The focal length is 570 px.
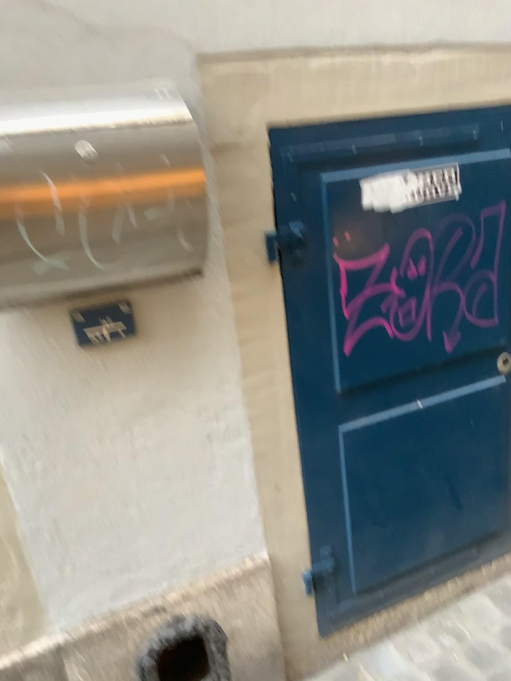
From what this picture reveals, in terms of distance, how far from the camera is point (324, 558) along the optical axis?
4.74 ft

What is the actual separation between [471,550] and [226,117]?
54.4 inches

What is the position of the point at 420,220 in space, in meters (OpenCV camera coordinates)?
(0.37, -0.27, 1.30)

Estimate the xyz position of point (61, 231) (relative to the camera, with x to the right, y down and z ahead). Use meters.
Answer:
(-0.31, -0.17, 0.90)

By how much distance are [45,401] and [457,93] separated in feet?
3.58

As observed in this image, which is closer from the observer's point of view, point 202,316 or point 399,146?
point 202,316

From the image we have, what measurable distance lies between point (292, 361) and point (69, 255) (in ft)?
1.78

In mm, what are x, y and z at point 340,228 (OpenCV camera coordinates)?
(180, -234, 1218)

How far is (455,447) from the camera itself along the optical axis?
153 cm

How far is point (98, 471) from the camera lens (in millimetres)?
1146

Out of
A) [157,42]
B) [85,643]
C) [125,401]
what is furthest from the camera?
[85,643]

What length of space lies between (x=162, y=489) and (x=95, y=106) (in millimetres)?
760

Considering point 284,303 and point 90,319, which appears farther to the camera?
point 284,303

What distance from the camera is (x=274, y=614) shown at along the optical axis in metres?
1.42

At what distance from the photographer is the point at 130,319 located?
109 centimetres

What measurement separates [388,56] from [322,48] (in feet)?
0.52

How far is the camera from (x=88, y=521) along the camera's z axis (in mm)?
1165

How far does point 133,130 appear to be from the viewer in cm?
92

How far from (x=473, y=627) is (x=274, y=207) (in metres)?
1.28

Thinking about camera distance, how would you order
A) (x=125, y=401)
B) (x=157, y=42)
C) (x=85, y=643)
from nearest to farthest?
(x=157, y=42) → (x=125, y=401) → (x=85, y=643)

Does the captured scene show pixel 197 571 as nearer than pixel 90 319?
No

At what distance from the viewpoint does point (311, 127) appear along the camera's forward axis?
3.76ft

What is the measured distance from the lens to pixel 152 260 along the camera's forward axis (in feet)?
3.30
